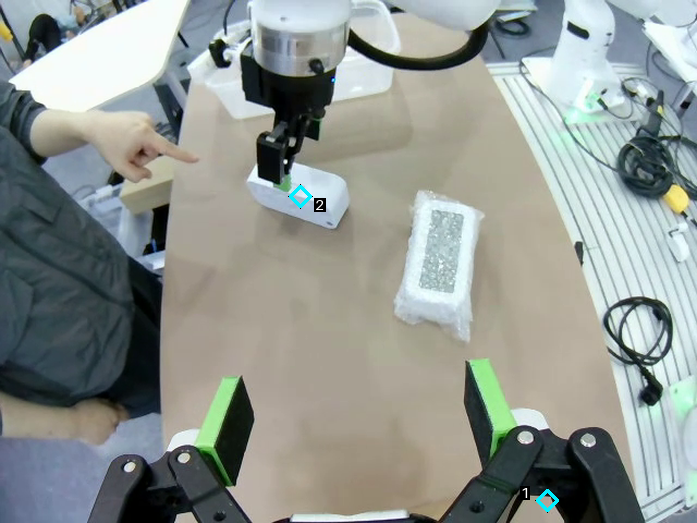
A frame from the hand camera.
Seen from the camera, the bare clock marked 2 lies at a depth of 50 cm.
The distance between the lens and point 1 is 37 cm.
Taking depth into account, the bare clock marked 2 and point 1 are 49 cm apart.
